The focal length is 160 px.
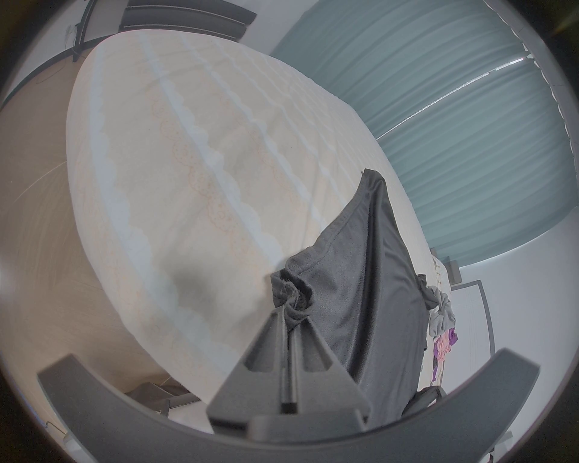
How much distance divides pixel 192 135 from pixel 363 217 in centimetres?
24.8

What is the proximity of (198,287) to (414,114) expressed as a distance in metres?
1.746

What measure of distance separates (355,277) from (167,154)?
0.691 feet

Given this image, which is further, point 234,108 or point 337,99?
point 337,99

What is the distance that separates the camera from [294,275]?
106 mm

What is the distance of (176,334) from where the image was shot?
68 millimetres

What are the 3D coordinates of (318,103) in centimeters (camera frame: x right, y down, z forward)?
(8.6, -37.0, 36.9)

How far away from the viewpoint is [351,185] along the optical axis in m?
0.260

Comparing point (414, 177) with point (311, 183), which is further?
point (414, 177)

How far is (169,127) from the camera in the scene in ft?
0.301

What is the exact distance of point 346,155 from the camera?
307 millimetres

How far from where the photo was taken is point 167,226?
80mm

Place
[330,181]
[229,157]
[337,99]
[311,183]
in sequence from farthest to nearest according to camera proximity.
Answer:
1. [337,99]
2. [330,181]
3. [311,183]
4. [229,157]

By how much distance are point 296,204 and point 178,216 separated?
0.343 feet

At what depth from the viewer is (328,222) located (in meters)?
0.177

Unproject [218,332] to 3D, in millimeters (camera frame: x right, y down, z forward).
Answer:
(-43, 61, 80)

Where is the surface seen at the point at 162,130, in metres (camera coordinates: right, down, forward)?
(-0.099, -0.079, 0.088)

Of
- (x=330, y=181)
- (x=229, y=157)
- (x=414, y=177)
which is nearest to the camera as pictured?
(x=229, y=157)

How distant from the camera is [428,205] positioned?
120.8 centimetres

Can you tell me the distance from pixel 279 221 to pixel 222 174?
0.061m

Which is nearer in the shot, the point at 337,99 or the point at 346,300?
the point at 346,300

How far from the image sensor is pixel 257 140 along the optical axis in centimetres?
14.8

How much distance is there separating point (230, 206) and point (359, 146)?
50.8cm
